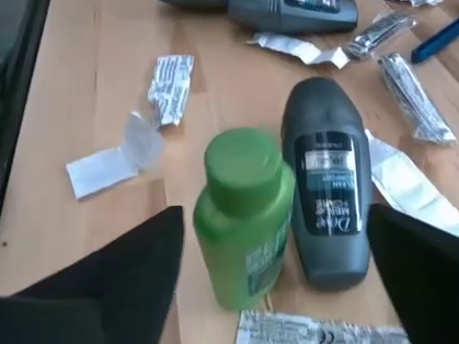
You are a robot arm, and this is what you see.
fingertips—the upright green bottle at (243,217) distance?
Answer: 1.2 centimeters
